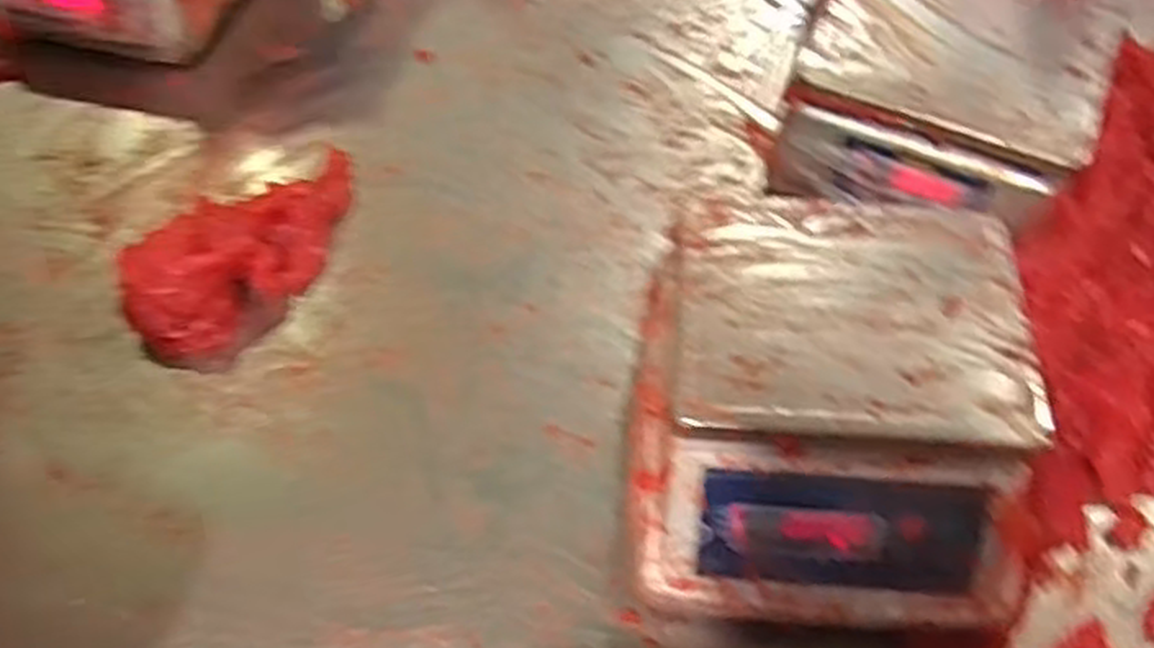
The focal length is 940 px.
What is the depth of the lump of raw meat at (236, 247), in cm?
73.4
